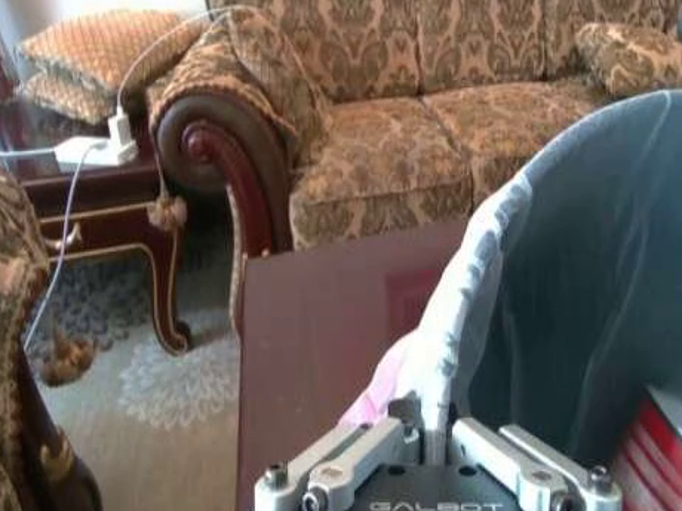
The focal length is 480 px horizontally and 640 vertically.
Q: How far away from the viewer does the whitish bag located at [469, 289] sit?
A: 17 centimeters.
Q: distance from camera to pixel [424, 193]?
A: 125 centimeters.
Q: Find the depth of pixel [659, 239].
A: 22 centimeters.
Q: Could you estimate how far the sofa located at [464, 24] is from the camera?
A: 170 centimeters.
